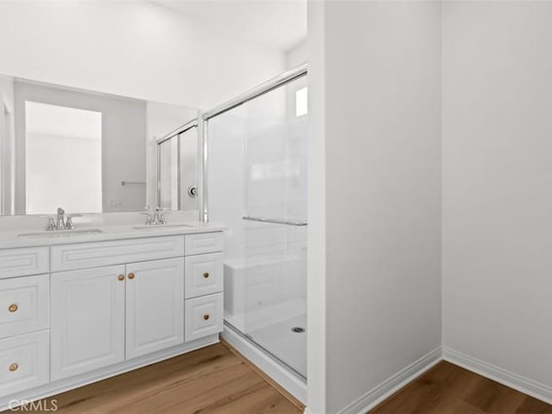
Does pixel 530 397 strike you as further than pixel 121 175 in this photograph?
No

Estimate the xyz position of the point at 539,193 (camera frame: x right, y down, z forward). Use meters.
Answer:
(1.34, -0.07, 1.62)

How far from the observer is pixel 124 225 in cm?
226

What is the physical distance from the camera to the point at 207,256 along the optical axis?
215 cm

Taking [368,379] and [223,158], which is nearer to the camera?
[368,379]

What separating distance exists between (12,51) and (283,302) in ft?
7.61

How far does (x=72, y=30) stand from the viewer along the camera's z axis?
6.90ft

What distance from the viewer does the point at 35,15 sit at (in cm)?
199

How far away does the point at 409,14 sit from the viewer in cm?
175

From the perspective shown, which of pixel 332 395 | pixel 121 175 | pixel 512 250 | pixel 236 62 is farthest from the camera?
pixel 236 62

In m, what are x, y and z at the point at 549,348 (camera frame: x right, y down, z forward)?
(1.38, 0.71, 1.61)

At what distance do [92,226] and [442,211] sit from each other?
2.32 meters

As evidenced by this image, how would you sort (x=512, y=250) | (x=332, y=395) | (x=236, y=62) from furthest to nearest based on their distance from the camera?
1. (x=236, y=62)
2. (x=512, y=250)
3. (x=332, y=395)

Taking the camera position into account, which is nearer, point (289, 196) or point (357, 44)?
point (357, 44)

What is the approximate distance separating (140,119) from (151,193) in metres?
0.56

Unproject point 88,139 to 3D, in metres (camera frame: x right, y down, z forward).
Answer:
(-1.29, -0.47, 2.18)

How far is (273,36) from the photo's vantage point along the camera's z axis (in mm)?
2990

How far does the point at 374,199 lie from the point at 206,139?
1.66 meters

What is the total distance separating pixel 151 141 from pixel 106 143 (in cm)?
32

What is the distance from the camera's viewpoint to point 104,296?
1730 millimetres

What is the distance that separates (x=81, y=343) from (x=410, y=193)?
1957mm

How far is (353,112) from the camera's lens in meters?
1.46

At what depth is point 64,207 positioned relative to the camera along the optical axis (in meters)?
2.05
